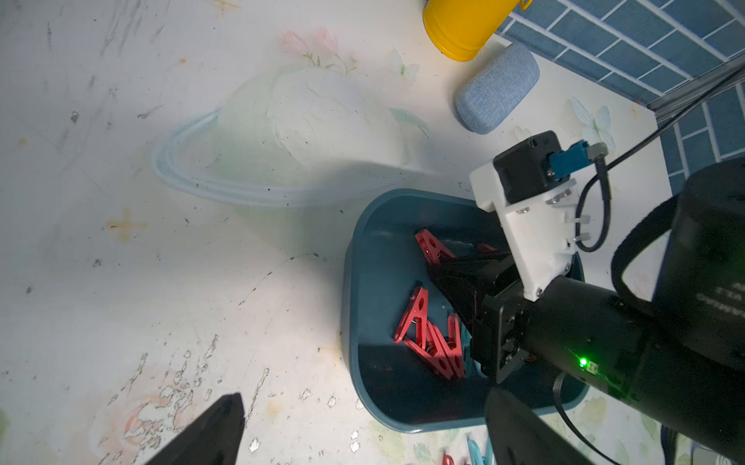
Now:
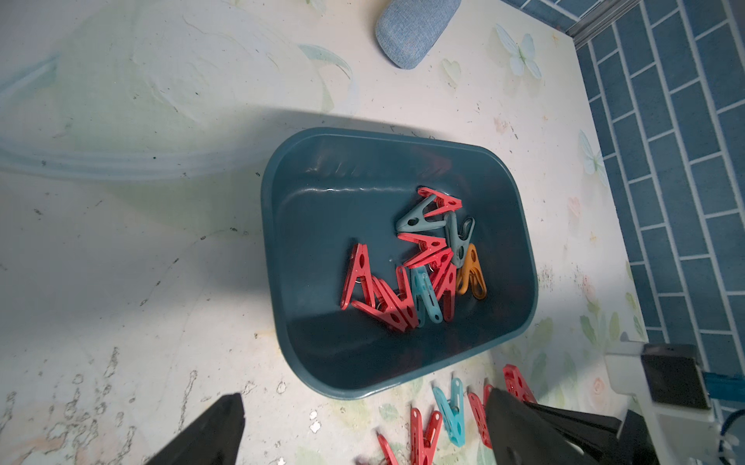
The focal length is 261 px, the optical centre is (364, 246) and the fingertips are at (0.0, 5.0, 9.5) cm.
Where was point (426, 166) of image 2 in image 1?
[489, 227]
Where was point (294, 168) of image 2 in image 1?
[378, 215]
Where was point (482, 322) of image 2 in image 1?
[528, 387]
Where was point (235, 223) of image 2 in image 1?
[318, 249]
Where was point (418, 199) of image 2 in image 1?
[476, 254]
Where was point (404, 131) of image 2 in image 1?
[469, 188]
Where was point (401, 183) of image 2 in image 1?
[462, 237]
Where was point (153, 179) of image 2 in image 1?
[265, 206]
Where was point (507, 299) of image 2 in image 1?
[558, 368]
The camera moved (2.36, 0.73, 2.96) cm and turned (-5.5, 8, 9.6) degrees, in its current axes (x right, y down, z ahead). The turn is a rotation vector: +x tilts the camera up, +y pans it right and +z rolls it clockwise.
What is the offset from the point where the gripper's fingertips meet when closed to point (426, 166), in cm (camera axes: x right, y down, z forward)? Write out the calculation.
In image 1: (489, 227)
Lens distortion: small, but non-square pixels can throw off triangulation
Estimated depth: about 25.2 cm
Right of the camera: about 5.9 cm
Down from the camera: about -7.3 cm
From the fingertips = (right, down, depth) - fingertips = (5.9, -7.3, 25.2) - (0.0, 5.0, 9.5) = (5.9, -12.3, 15.7) cm
If I closed now, would that point be between the fingertips? no
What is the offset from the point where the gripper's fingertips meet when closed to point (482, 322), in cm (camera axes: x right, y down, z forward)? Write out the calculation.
In image 1: (528, 387)
Lens distortion: small, but non-square pixels can throw off triangulation
Estimated depth: about 26.4 cm
Right of the camera: about 11.9 cm
Down from the camera: about 7.1 cm
From the fingertips = (right, down, depth) - fingertips = (11.9, 7.1, 26.4) - (0.0, 5.0, 9.5) = (11.9, 2.1, 16.9) cm
If I closed now, would that point be between the fingertips? no
